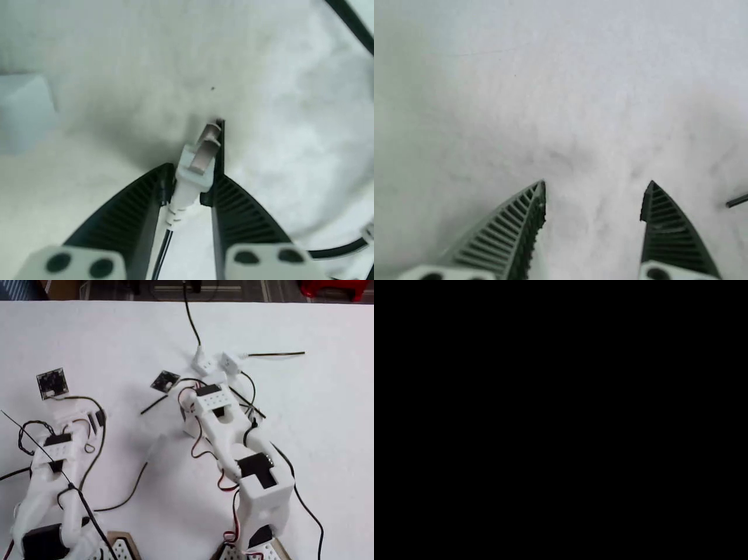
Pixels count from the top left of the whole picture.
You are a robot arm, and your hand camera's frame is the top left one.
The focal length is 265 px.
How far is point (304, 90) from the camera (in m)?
0.12
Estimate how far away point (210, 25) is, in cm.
10.9
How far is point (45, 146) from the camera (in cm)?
12.4
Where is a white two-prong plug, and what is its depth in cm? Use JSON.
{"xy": [194, 164], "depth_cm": 11.4}
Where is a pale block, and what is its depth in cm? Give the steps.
Pixel: (25, 111)
Opposite edges: (28, 74), (28, 149)
Apparent size = 149 - 74 = 75 px
Actual size ≈ 3.3 cm
Distance from the camera = focal length × actual size / apparent size = 265 × 3.3 / 75 = 11.7 cm
